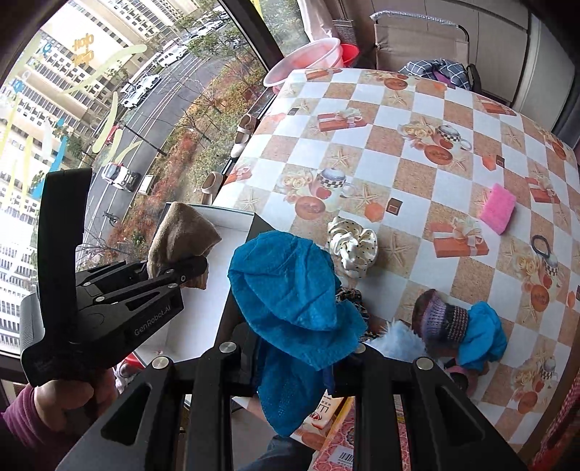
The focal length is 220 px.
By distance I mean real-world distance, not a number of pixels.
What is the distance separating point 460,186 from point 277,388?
0.368 m

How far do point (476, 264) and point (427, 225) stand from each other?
9.7 centimetres

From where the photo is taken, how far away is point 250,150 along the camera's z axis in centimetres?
44.8

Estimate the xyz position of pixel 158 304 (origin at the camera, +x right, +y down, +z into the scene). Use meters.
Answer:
(-0.080, 0.034, 0.115)

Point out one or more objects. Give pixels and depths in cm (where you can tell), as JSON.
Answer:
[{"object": "black hair tie", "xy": [542, 244]}, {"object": "blue cloth", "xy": [290, 294], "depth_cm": 8.2}, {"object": "box", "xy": [232, 225]}]

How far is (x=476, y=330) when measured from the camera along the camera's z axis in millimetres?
174

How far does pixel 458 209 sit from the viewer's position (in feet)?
0.877

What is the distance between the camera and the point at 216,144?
5.180ft

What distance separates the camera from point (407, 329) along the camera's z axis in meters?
0.187

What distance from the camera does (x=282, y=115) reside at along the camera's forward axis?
0.444 metres

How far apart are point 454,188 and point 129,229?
6.783 feet

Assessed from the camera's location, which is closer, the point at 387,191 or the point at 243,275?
the point at 243,275

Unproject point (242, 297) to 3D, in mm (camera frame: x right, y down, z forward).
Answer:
(-19, 19, 84)

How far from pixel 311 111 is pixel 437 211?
32.7 centimetres

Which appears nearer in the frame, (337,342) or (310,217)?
(337,342)

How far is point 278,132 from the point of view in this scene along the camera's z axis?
0.432 metres

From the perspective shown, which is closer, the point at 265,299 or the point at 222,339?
the point at 265,299

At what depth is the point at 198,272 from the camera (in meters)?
0.185
